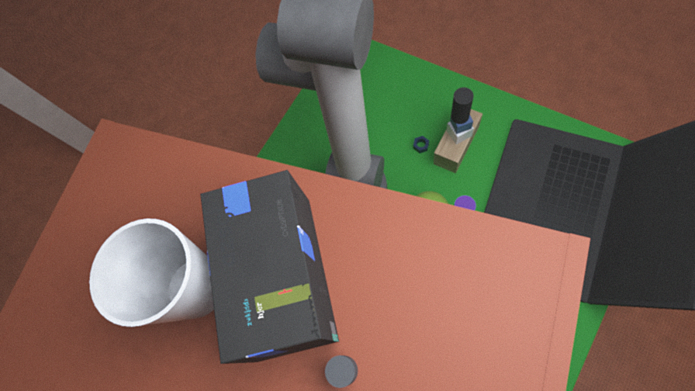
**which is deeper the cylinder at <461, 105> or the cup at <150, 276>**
It's the cylinder.

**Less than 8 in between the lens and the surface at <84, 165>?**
No.

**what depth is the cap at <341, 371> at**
Depth: 13.4 in.

